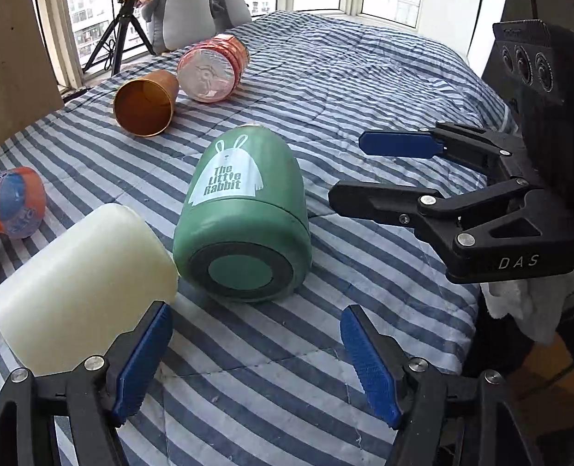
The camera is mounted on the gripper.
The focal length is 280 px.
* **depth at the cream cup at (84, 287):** 10.4 cm
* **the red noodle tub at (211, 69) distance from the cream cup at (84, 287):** 31.5 cm
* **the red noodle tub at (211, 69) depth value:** 31.2 cm
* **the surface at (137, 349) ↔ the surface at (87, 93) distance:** 53.1 cm
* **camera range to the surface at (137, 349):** 7.4 cm
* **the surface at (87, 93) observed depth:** 38.3 cm
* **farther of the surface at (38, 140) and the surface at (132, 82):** the surface at (38, 140)
